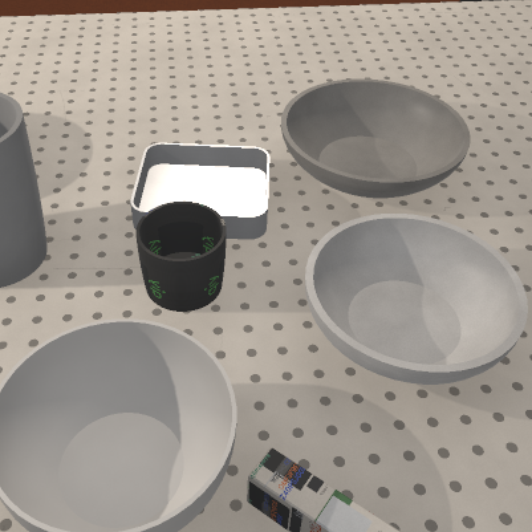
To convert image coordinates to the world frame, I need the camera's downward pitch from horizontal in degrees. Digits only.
45

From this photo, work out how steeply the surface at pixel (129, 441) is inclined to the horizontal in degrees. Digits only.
0

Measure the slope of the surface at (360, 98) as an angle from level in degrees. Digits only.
59

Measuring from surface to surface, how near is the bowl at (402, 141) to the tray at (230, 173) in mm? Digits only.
15

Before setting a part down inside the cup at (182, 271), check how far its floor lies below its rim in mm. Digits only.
41

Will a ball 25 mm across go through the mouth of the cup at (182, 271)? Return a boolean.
True

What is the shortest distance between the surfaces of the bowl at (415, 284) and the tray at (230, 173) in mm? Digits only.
56

